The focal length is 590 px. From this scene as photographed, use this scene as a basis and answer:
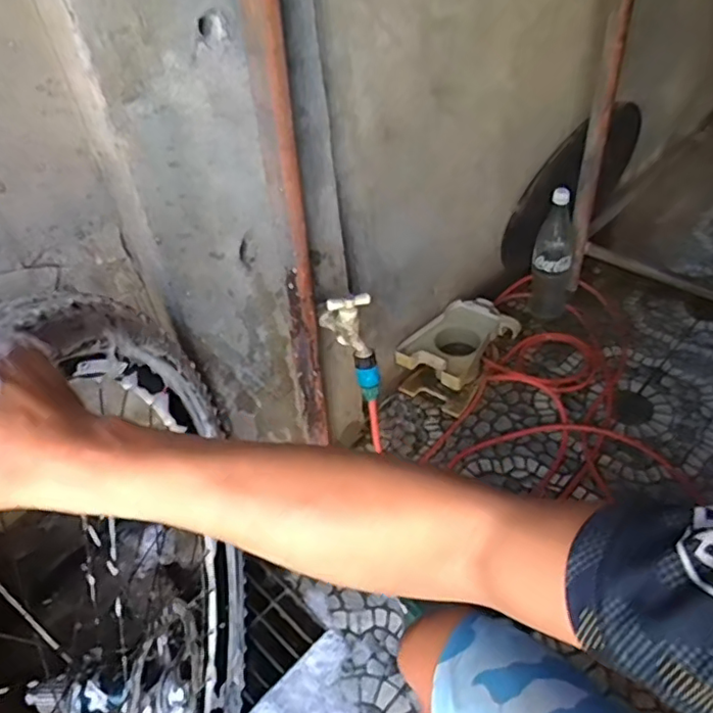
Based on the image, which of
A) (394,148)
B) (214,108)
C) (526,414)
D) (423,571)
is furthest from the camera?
(526,414)

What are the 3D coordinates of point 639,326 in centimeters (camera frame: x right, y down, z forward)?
(65.3, -6.9, 136.6)

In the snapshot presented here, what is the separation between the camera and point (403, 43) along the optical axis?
3.055ft

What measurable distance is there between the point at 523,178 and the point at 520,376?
41.8cm

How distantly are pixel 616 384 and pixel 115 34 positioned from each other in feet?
3.605

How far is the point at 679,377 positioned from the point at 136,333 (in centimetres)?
110.3

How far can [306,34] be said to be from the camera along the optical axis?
0.715m

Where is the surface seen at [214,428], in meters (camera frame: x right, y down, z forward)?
(-0.193, 0.098, 0.803)

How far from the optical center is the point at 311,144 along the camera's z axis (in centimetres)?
77.7

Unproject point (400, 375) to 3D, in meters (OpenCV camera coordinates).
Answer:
(0.094, 0.040, 1.258)

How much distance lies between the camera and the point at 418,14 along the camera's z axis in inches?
36.76

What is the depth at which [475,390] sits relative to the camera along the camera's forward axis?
4.195 feet

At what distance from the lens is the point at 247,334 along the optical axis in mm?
844

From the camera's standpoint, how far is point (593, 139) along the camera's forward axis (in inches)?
48.65

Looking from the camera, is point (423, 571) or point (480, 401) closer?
point (423, 571)

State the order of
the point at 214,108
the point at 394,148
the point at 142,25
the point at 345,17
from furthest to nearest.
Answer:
the point at 394,148 → the point at 345,17 → the point at 214,108 → the point at 142,25

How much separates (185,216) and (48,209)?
0.146 m

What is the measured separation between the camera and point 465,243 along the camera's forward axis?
1.279 metres

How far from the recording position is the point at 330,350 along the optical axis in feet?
3.340

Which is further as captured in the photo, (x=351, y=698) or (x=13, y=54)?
(x=351, y=698)

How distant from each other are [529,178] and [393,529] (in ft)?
3.594

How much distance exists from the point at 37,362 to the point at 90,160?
424 millimetres

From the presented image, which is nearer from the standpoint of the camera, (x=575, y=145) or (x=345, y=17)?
(x=345, y=17)
